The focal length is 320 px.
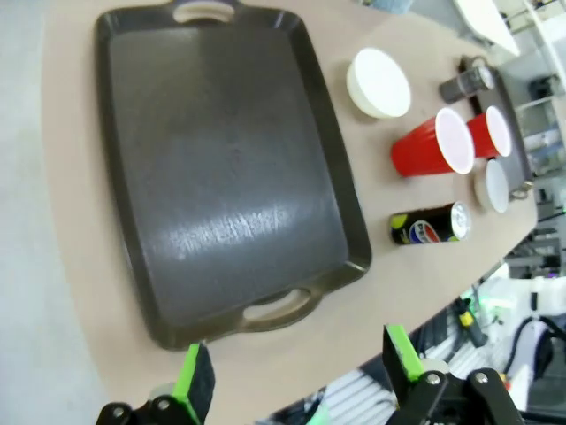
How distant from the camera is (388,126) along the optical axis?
1.632 ft

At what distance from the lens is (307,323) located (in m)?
0.395

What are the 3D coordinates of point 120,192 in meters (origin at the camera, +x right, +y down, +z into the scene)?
(-0.160, -0.028, 0.304)

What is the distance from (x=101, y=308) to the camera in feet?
0.942

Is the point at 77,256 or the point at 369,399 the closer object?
the point at 77,256

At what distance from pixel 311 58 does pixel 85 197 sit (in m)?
0.341

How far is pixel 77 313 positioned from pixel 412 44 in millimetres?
744

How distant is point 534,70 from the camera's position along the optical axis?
12.298 ft

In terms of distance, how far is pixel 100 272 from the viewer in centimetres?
29.1

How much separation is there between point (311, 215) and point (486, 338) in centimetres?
79.5

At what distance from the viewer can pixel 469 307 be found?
0.744 meters

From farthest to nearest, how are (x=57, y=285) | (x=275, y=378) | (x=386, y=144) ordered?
(x=386, y=144)
(x=275, y=378)
(x=57, y=285)

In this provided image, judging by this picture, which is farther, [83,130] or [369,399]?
[369,399]

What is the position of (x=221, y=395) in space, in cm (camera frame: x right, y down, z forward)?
(-6.4, 20.7, 33.7)

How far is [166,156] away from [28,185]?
0.158m

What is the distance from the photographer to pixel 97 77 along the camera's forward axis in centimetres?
29.2

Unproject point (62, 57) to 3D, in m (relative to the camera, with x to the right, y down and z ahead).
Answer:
(-0.245, -0.185, 0.277)

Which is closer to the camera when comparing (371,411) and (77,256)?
(77,256)

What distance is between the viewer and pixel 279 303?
14.99 inches

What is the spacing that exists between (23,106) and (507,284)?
3.969 feet

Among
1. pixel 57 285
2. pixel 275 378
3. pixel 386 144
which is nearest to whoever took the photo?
pixel 57 285

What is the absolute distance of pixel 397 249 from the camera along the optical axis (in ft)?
1.556

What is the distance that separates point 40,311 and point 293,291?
0.968 ft
